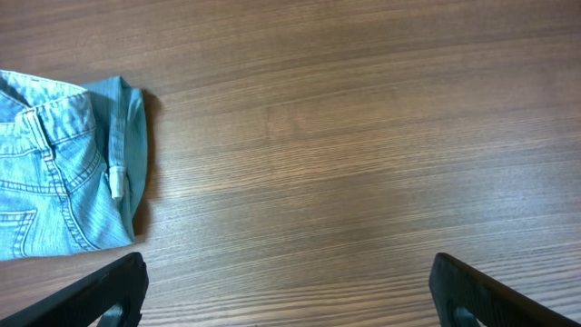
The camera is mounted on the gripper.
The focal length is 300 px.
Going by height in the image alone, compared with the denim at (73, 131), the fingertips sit lower.
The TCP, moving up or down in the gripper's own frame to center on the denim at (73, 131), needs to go 26mm down.
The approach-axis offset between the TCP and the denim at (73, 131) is 203mm.
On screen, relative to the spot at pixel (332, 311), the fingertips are higher.
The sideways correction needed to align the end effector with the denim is 215mm to the left.
